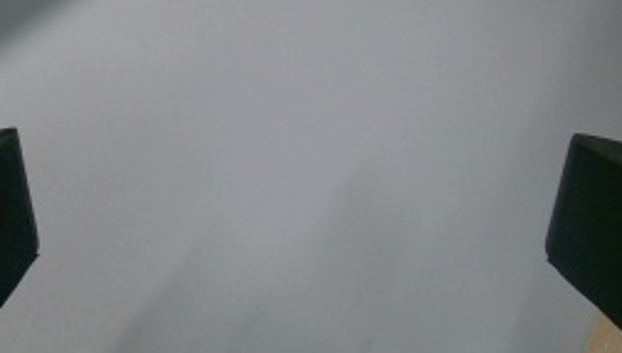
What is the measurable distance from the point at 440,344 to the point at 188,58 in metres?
0.12

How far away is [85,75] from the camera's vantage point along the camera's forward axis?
0.17m

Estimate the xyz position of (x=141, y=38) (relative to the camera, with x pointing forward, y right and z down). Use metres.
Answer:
(0.178, -0.058, -0.048)

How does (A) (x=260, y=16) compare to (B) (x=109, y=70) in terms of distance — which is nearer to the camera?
(B) (x=109, y=70)

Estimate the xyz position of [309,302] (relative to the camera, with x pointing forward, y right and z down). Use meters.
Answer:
(0.138, -0.001, 0.032)

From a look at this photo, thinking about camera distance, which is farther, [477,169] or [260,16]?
[260,16]

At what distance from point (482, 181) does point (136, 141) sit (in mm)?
104

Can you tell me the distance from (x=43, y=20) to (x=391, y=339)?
0.15 meters

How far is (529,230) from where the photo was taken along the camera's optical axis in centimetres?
15.9

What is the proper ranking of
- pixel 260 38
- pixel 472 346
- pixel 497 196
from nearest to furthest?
pixel 472 346 < pixel 497 196 < pixel 260 38

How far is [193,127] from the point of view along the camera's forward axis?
16.2cm

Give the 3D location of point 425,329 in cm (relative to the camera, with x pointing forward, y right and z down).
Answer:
(13.8, 2.8, 3.8)

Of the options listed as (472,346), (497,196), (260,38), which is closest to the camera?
(472,346)

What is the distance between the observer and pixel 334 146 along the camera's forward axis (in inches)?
6.49

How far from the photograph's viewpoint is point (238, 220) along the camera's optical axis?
147 mm

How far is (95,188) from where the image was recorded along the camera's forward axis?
0.478ft

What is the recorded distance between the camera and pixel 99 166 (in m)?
0.15

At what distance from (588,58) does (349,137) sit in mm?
98

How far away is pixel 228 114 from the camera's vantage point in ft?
0.54

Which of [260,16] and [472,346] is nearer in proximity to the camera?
[472,346]

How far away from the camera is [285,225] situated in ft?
0.49

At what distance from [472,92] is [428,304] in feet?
0.26

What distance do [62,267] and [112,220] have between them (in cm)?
1.8
